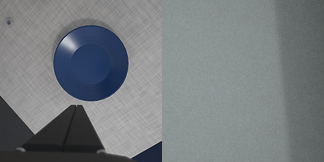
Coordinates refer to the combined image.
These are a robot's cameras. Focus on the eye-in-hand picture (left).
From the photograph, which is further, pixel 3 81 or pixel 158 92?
pixel 3 81

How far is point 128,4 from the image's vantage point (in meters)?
0.28

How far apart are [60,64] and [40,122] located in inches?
7.53

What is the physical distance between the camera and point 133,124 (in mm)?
332

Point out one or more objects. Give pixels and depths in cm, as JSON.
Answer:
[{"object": "nut", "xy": [8, 21], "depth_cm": 34.6}, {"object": "plate", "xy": [90, 63], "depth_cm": 32.1}]

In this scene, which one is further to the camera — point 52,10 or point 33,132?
point 33,132

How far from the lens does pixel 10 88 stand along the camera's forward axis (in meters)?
0.39

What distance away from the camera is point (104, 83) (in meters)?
0.32

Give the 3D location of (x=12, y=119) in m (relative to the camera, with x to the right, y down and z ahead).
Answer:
(-0.736, 0.412, 1.411)

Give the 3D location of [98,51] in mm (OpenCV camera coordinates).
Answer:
(44, -73, 312)

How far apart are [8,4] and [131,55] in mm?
341

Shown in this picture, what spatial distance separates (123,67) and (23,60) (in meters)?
0.27

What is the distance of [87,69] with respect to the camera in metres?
0.33

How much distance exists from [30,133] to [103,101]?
133.1cm

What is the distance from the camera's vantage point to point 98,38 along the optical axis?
300mm

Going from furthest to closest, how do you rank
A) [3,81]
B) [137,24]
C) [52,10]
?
[3,81] → [52,10] → [137,24]

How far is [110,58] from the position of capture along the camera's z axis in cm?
30.9

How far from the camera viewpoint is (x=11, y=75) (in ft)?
1.24
